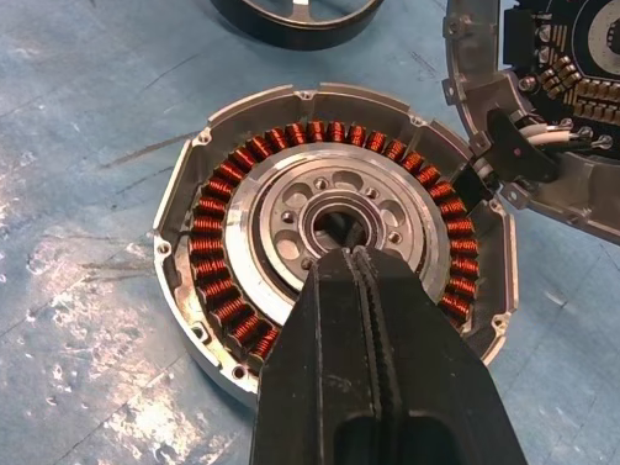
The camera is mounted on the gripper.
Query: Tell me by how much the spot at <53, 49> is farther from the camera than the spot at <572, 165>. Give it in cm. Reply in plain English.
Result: It's 6.5 centimeters farther away.
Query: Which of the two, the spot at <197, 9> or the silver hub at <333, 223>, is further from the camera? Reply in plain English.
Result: The spot at <197, 9> is further.
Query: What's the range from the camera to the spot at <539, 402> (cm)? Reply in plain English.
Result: That's 14.6 centimeters.
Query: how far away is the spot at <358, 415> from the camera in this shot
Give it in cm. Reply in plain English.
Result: Estimated at 6.0 centimeters.
